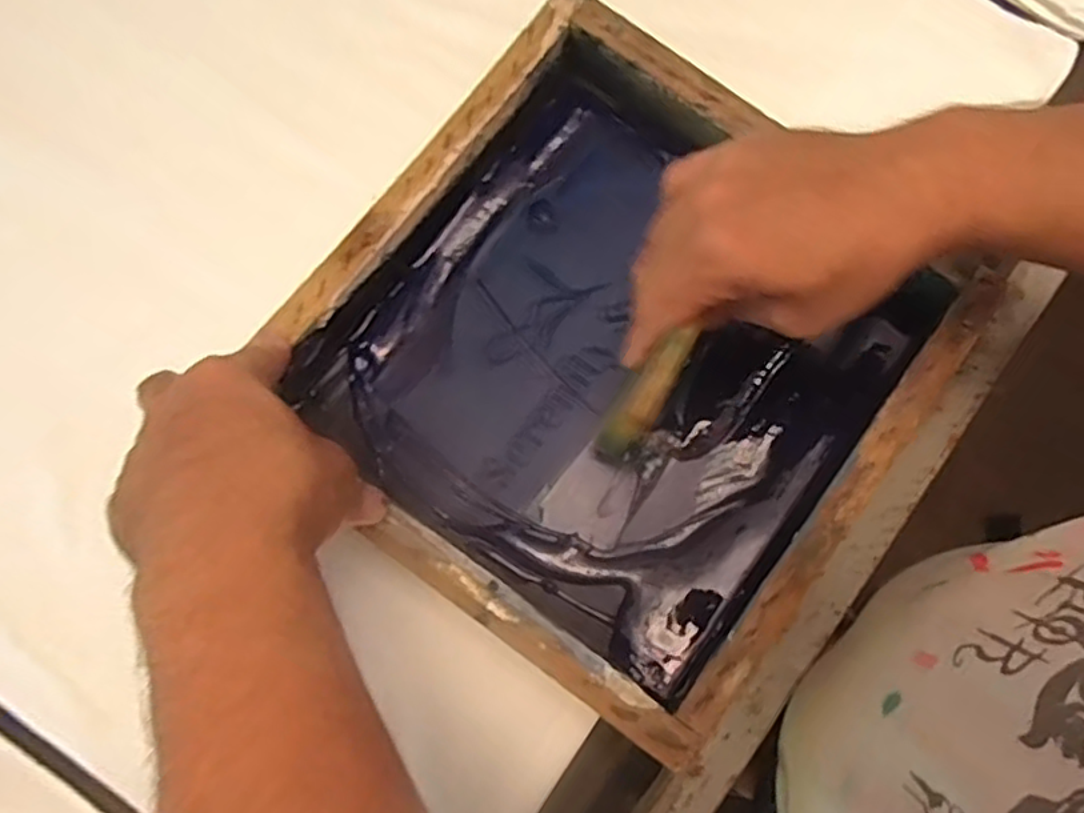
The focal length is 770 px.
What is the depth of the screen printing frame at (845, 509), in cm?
45.6
